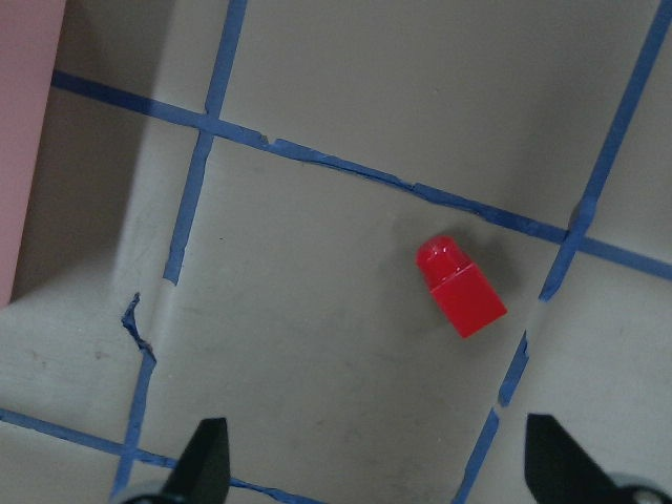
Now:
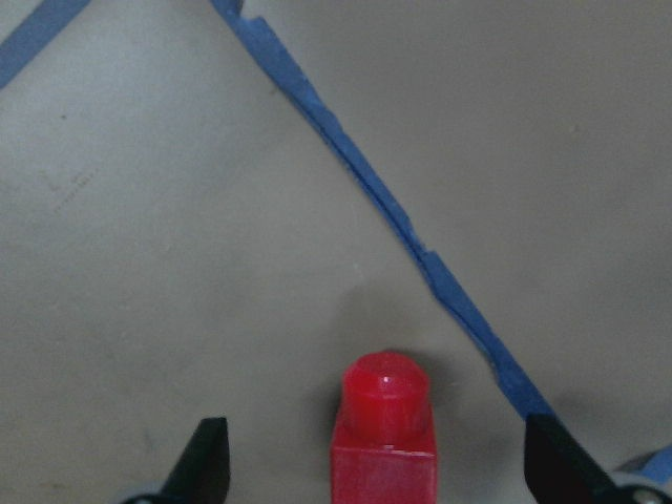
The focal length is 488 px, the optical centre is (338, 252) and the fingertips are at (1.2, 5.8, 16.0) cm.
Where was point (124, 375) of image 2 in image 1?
[318, 340]
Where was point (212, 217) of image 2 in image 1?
[313, 237]
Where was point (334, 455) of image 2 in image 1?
[434, 294]
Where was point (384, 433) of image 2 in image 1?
[447, 270]
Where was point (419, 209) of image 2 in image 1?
[397, 169]
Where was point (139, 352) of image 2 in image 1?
[318, 323]
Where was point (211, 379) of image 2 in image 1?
[360, 313]
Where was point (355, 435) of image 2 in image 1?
[436, 280]
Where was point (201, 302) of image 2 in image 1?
[332, 279]
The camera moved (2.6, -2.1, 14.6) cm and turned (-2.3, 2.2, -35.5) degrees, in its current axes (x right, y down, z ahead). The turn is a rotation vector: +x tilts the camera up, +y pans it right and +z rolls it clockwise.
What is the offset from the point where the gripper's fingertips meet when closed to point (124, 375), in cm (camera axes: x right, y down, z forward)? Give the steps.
In image 1: (318, 340)
Lens distortion: small
With the camera's turn undone = (318, 340) rotated by (2.3, -2.2, 35.5) degrees = (259, 288)
Parallax in x = 259 − 124 = 135 px
Pixels from centre = 259 − 338 = -79 px
Depth = (focal length × move right − pixels from centre × move ahead) ÷ parallax = (488 × 2.6 − (-79) × 14.6) ÷ 135 = (1268.8 − (-1153.4)) ÷ 135 = 2422.2 ÷ 135 = 17.9 cm
Right of the camera = (x − centre x) × depth ÷ focal length = (124 − 338) × 17.9 ÷ 488 = -7.8 cm
Down from the camera = (y − centre y) × depth ÷ focal length = (375 − 252) × 17.9 ÷ 488 = 4.5 cm
Offset = (right, down, depth) − fingertips = (-7.8, 4.5, 17.9) − (1.2, 5.8, 16.0) = (-9.0, -1.3, 1.9) cm
Between the fingers? no
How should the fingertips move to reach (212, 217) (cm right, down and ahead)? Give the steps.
In image 1: (313, 237)
Lens distortion: small
With the camera's turn undone = (313, 237) rotated by (2.3, -2.2, 35.5) degrees = (315, 201)
Parallax in x = 315 − 212 = 103 px
Pixels from centre = 315 − 338 = -23 px
Depth = (focal length × move right − pixels from centre × move ahead) ÷ parallax = (488 × 2.6 − (-23) × 14.6) ÷ 103 = (1268.8 − (-335.8)) ÷ 103 = 1604.6 ÷ 103 = 15.6 cm
Right of the camera = (x − centre x) × depth ÷ focal length = (212 − 338) × 15.6 ÷ 488 = -4.0 cm
Down from the camera = (y − centre y) × depth ÷ focal length = (217 − 252) × 15.6 ÷ 488 = -1.1 cm
Offset = (right, down, depth) − fingertips = (-4.0, -1.1, 15.6) − (1.2, 5.8, 16.0) = (-5.2, -6.9, -0.4) cm
Between the fingers? no
